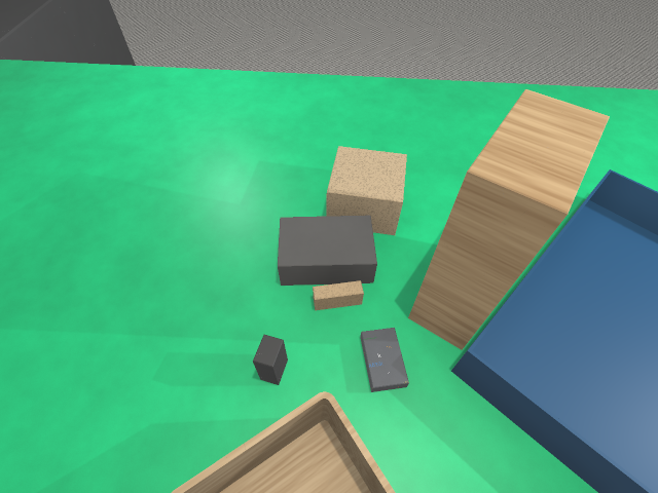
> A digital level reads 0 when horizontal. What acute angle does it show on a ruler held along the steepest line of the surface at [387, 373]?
About 0°.
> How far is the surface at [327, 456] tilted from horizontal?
About 0°.
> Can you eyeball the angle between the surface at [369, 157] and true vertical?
About 90°.
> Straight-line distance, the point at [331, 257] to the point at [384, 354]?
About 12 cm.
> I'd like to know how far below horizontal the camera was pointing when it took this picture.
About 53°.
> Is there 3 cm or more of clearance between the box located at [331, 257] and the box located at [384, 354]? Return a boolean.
True
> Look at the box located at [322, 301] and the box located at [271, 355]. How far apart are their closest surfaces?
About 7 cm.
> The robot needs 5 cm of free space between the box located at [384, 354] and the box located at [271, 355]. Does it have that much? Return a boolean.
True
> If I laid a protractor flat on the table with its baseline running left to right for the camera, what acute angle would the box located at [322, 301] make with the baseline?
About 9°.
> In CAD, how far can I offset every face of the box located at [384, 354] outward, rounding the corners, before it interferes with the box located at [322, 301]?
About 4 cm.
